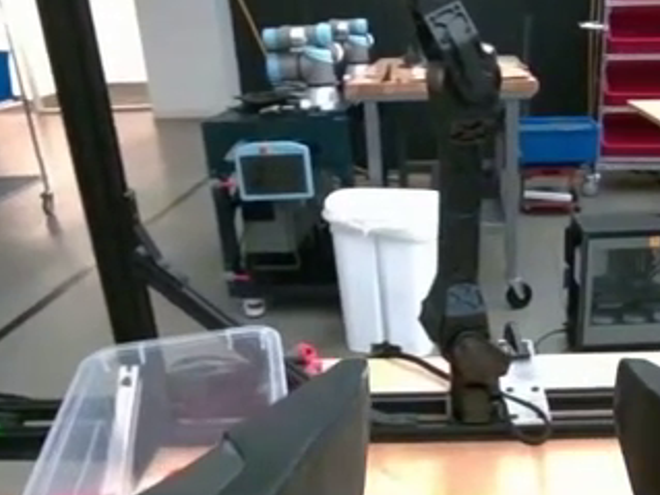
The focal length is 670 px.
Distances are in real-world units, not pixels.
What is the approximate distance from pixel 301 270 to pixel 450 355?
237.3 cm

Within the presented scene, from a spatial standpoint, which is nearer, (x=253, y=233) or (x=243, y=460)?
(x=243, y=460)

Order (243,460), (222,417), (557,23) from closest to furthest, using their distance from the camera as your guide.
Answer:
(243,460), (222,417), (557,23)

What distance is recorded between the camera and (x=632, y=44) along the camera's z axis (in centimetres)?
395.4

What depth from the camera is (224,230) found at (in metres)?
3.037

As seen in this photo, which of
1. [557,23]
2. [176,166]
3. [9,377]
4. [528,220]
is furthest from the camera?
[176,166]

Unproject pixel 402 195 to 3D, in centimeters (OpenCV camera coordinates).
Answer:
(27.6, -19.1, 248.2)

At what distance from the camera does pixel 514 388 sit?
0.750 m

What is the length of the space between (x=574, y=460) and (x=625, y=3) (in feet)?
13.064

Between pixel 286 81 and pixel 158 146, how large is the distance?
299.5cm

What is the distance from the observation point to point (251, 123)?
2764mm

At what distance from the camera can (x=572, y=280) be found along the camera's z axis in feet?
7.905

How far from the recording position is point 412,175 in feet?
10.565

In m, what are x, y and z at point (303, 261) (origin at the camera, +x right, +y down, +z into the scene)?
(-0.108, 0.067, 3.058)

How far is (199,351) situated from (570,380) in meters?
0.437

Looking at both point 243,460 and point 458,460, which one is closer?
point 243,460

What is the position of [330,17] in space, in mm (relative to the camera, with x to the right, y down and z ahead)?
(18, -1554, 4627)

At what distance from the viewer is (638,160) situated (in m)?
4.044

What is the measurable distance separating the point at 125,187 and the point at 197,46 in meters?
5.107

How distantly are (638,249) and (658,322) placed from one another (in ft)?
0.984

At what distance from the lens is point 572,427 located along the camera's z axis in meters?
0.706

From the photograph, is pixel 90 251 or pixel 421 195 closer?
pixel 421 195

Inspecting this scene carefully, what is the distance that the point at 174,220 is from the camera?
162.37 inches
